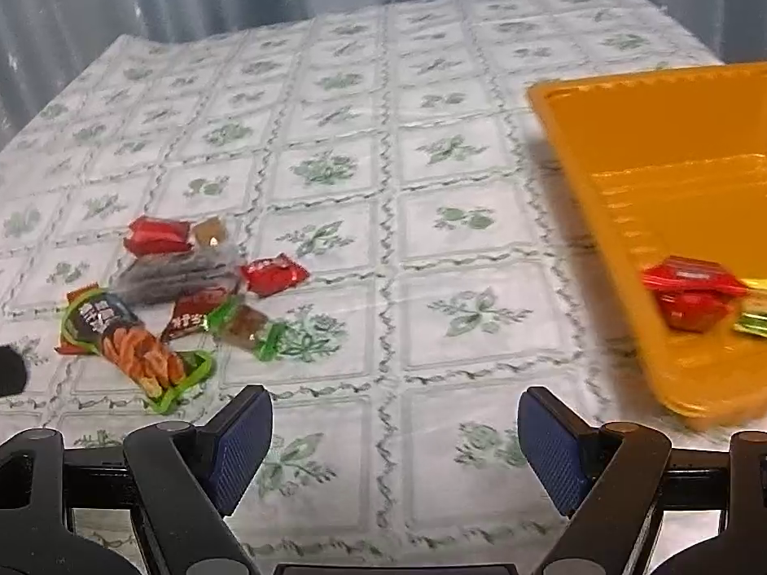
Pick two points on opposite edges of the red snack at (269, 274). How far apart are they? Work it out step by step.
True size ≈ 3.3 cm
Edges: (246, 284), (297, 264)
Apparent size = √((297 − 246)² + (284 − 264)²) = 55 px
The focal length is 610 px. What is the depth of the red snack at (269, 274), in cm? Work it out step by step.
Depth = focal length × true size / apparent size = 610 × 3.3 / 55 = 36.6 cm
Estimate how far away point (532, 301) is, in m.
0.33
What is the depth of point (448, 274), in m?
0.36
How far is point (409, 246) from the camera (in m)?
0.39
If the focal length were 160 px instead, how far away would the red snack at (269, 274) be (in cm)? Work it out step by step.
Depth = focal length × true size / apparent size = 160 × 3.3 / 55 = 9.6 cm
